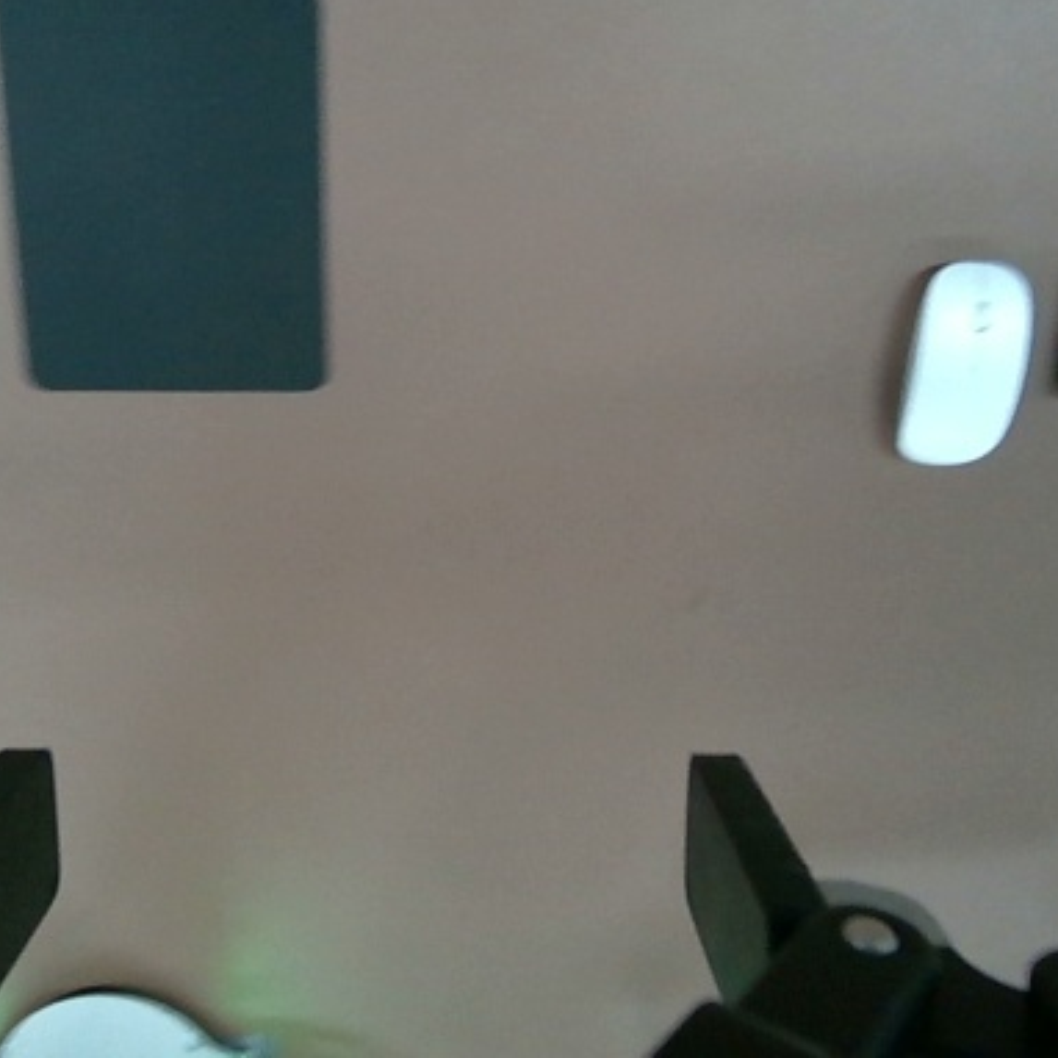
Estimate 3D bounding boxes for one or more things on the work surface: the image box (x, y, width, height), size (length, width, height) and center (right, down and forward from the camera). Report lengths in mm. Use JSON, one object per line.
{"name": "white computer mouse", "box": [897, 260, 136, 205], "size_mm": [107, 61, 25], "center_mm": [233, -91, 596]}

